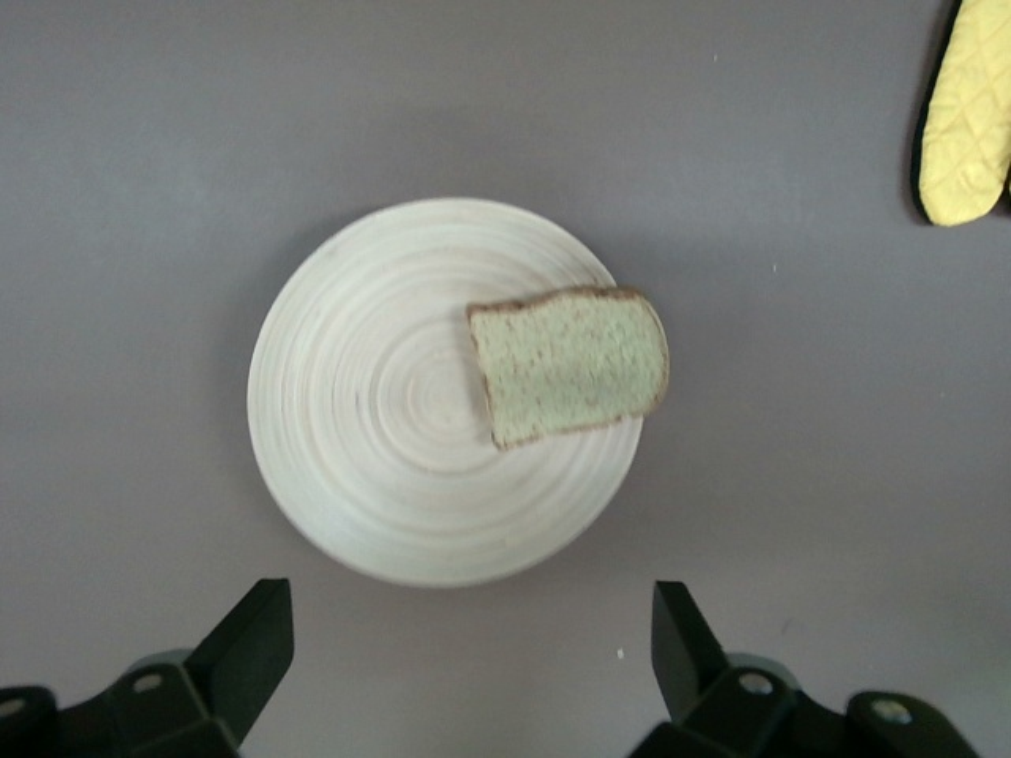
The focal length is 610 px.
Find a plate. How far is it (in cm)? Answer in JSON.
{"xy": [381, 461], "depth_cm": 48.6}
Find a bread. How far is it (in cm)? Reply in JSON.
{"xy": [571, 359], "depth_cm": 46.5}
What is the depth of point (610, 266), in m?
0.505
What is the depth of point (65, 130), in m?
0.397
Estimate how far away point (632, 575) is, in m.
0.583
